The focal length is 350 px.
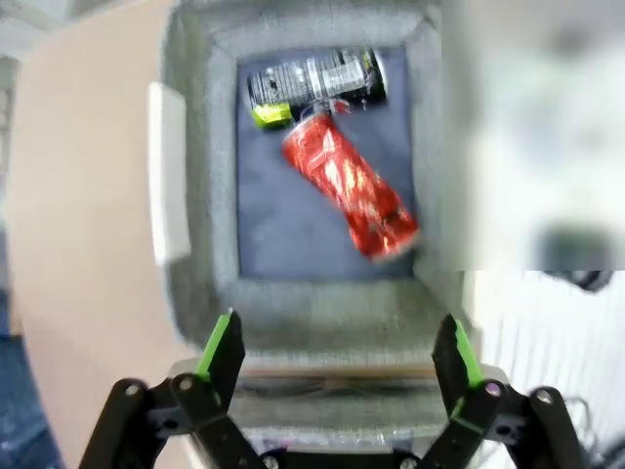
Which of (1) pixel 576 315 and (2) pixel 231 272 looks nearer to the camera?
(2) pixel 231 272

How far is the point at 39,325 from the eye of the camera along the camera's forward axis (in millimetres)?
378

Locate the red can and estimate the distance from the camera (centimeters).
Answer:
(351, 191), 26.6 centimeters

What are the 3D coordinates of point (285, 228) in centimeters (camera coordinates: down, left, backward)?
(-1.0, 2.4, -31.6)

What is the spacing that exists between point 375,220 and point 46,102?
435mm

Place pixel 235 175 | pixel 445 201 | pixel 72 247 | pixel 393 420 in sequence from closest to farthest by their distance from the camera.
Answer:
pixel 393 420 → pixel 445 201 → pixel 235 175 → pixel 72 247

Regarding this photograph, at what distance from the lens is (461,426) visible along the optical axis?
0.259 feet

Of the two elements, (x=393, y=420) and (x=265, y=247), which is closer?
(x=393, y=420)

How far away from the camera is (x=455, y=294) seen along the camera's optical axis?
27.4 cm

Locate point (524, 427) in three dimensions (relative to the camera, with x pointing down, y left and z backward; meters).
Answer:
(0.056, -0.064, -0.082)

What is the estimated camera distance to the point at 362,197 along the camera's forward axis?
26.6 centimetres

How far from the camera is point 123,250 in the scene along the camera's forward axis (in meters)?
0.347

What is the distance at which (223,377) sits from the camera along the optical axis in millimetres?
116

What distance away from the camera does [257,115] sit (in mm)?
266

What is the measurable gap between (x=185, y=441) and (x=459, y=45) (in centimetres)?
49.6

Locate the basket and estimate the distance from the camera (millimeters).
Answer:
[199,148], 285 millimeters

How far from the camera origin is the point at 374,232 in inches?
10.50

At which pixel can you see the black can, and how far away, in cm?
(312, 80), 26.1 cm

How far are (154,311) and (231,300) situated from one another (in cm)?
10.7

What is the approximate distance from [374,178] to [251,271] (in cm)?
13.9
